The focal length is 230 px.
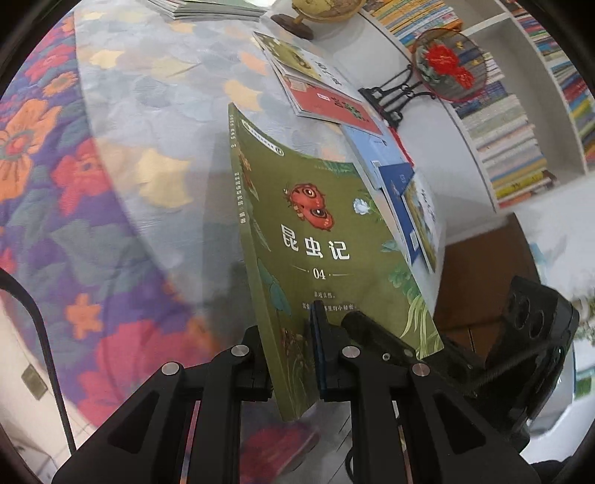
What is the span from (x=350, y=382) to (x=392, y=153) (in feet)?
1.46

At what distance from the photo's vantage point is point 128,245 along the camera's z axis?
0.12 meters

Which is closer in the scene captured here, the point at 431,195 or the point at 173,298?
the point at 173,298

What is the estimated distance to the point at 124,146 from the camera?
0.13 meters

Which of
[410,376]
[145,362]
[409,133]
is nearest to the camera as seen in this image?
[410,376]

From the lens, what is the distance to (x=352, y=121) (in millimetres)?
332

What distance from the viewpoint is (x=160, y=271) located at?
5.04 inches

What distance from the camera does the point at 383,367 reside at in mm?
70

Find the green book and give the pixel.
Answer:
(327, 238)

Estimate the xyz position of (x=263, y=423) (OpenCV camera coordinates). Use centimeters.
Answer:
(-2.5, 13.5, 13.7)

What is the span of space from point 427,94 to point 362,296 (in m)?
0.57

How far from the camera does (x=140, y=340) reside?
10.9 cm

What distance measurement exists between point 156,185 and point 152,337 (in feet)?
0.34

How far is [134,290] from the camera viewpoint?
115 millimetres

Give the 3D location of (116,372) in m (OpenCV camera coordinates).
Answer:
(-0.108, 0.075, 0.091)

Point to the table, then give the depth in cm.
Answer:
(156,112), 14.8 cm

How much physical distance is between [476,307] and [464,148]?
414 millimetres

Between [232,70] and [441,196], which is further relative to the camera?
[441,196]

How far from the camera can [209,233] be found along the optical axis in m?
0.16
